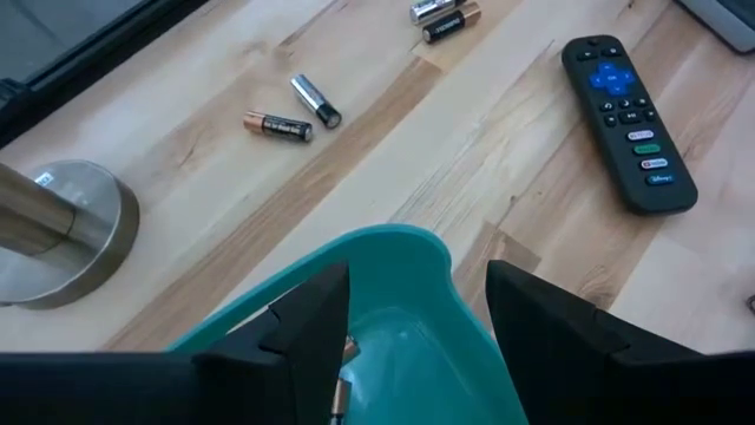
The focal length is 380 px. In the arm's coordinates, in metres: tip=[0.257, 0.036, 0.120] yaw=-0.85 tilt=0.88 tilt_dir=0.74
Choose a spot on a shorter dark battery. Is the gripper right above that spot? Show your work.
Shorter dark battery: pixel (266, 124)
Where the gripper would land: (406, 356)
Offset right in the picture ≈ -0.095 m
Offset up in the picture ≈ 0.153 m
Picture right, in the arm's axes = (cos(yaw), sin(yaw)) = (cos(-0.85), sin(-0.85)) = (0.660, -0.751)
Picture up, in the arm's axes = (-sin(yaw), cos(yaw)) = (0.751, 0.660)
Move = offset right × picture right + offset up × picture up = -0.095 × (0.660, -0.751) + 0.153 × (0.751, 0.660) = (0.052, 0.172) m
Goal = tip + move = (0.257, 0.036) + (0.052, 0.172) = (0.309, 0.208) m
Distance to move = √(0.052² + 0.172²) = 0.180 m
Lined up (within 0.02 m)? 0.180 ≥ 0.02, so no
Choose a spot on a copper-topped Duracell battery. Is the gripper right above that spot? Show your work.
Copper-topped Duracell battery: pixel (450, 24)
Where the gripper would land: (406, 356)
Offset right in the picture ≈ 0.042 m
Offset up in the picture ≈ 0.241 m
Picture right, in the arm's axes = (cos(yaw), sin(yaw)) = (cos(-0.85), sin(-0.85)) = (0.660, -0.751)
Picture up, in the arm's axes = (-sin(yaw), cos(yaw)) = (0.751, 0.660)
Move = offset right × picture right + offset up × picture up = 0.042 × (0.660, -0.751) + 0.241 × (0.751, 0.660) = (0.209, 0.128) m
Goal = tip + move = (0.257, 0.036) + (0.209, 0.128) = (0.466, 0.164) m
Distance to move = √(0.209² + 0.128²) = 0.245 m
Lined up (within 0.02 m)? 0.245 ≥ 0.02, so no
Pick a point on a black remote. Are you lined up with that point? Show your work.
Black remote: pixel (643, 161)
Where the gripper would land: (406, 356)
Offset right in the picture ≈ 0.144 m
Offset up in the picture ≈ 0.103 m
Picture right, in the arm's axes = (cos(yaw), sin(yaw)) = (cos(-0.85), sin(-0.85)) = (0.660, -0.751)
Picture up, in the arm's axes = (-sin(yaw), cos(yaw)) = (0.751, 0.660)
Move = offset right × picture right + offset up × picture up = 0.144 × (0.660, -0.751) + 0.103 × (0.751, 0.660) = (0.172, -0.040) m
Goal = tip + move = (0.257, 0.036) + (0.172, -0.040) = (0.429, -0.004) m
Distance to move = √(0.172² + (-0.040)²) = 0.177 m
Lined up (within 0.02 m)? 0.177 ≥ 0.02, so no
